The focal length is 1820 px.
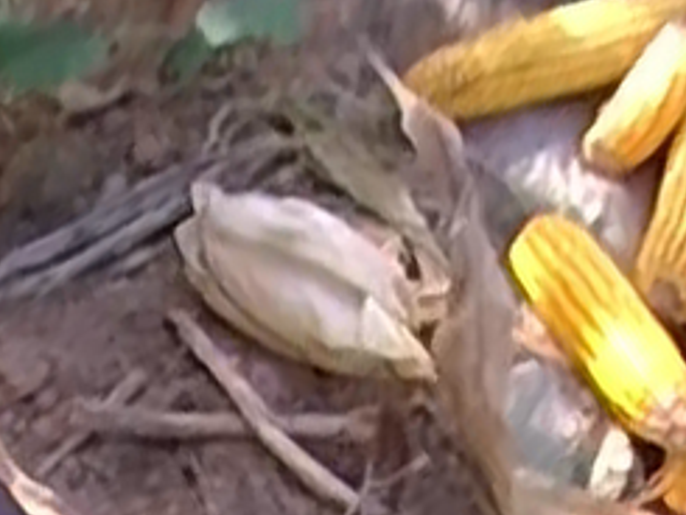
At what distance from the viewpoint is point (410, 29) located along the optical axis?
123.1cm

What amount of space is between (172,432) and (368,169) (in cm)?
22.8

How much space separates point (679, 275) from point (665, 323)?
0.093ft

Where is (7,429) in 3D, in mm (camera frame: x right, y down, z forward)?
(-190, 98, 1020)

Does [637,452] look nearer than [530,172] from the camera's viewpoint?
Yes

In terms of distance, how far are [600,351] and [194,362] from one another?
22.2 cm

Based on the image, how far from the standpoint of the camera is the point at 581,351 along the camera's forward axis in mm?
1027

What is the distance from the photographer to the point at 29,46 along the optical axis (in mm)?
1109

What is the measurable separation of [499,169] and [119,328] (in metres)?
0.255

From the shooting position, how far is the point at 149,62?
117.8 centimetres

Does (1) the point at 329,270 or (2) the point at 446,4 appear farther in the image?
(2) the point at 446,4

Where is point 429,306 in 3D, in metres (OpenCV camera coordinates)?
(0.046, 0.026, 0.994)

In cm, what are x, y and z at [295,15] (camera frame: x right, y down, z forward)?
(-3.2, -16.3, 122.1)

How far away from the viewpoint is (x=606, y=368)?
3.323 ft

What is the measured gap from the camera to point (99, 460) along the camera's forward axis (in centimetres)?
101.1

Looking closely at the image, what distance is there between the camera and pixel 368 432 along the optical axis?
972 millimetres

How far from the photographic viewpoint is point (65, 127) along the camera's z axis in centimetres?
115.3

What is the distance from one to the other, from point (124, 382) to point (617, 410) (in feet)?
0.886

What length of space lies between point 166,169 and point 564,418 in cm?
29.9

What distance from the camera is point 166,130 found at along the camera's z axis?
115.7 centimetres
